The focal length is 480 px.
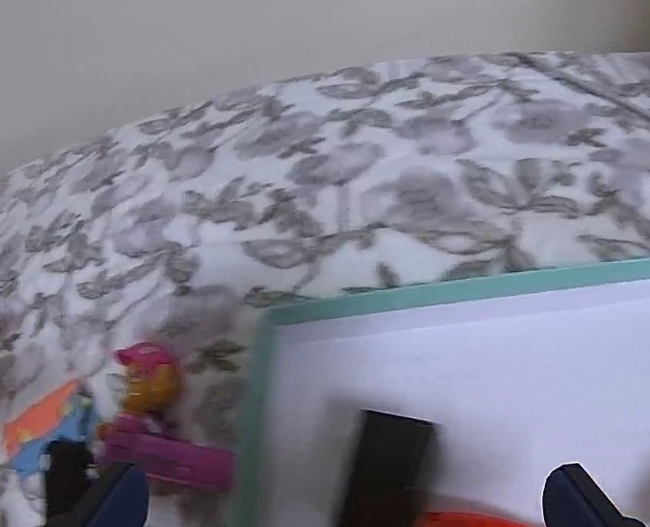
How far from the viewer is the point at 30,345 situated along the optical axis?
1.035ft

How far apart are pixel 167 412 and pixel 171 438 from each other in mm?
35

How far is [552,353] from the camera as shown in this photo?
0.662 feet

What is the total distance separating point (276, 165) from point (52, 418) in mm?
238

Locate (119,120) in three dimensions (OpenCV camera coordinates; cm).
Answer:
(-25.0, -18.2, 52.9)

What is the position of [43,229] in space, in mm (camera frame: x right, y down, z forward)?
(-285, -43, 425)

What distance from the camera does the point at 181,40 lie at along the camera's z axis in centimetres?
45.6

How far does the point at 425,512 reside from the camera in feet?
0.516

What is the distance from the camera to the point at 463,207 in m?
0.277

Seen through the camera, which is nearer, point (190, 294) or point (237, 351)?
point (237, 351)

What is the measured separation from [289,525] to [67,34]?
1.821 ft

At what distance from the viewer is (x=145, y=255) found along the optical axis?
33.3cm

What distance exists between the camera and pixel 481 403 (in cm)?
19.7

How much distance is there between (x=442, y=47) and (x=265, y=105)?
0.182 m

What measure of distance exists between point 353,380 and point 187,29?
41.2 centimetres

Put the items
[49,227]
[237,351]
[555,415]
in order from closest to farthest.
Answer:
[555,415]
[237,351]
[49,227]

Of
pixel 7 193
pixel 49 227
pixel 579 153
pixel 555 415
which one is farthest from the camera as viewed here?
pixel 7 193

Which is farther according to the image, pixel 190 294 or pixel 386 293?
pixel 190 294

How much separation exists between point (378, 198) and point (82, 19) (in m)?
0.419

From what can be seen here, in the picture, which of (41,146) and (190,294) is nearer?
(190,294)

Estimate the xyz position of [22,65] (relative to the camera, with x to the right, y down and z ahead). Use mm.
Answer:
(-385, -268, 486)

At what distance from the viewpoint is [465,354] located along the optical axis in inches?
8.45

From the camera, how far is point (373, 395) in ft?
0.704
